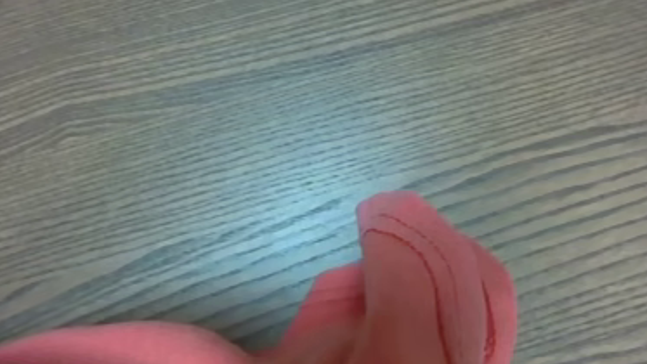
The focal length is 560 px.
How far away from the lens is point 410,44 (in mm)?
351

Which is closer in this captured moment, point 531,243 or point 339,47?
point 531,243

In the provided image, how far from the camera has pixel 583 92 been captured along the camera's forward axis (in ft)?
1.124

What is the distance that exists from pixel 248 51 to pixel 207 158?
72mm

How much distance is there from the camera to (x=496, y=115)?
1.123 ft

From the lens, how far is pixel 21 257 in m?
0.339

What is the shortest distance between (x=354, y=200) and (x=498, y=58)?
12.3 cm

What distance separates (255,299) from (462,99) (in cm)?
17.2

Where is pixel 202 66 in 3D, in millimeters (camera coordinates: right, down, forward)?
(-75, -71, 354)

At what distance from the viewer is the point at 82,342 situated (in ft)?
1.038

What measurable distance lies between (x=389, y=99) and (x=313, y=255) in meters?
0.105

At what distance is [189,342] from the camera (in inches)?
12.05

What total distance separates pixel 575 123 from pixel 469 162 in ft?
0.222

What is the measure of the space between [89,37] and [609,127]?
32.5cm

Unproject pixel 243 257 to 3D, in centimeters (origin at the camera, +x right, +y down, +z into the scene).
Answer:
(-4.8, 4.5, 33.4)

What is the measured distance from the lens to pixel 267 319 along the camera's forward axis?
328 mm

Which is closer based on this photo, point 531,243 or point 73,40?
point 531,243

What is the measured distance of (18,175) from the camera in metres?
0.347

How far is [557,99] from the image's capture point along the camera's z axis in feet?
1.123

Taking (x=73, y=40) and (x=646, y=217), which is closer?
(x=646, y=217)

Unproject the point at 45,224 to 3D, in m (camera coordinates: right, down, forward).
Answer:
(-0.170, 0.026, 0.342)
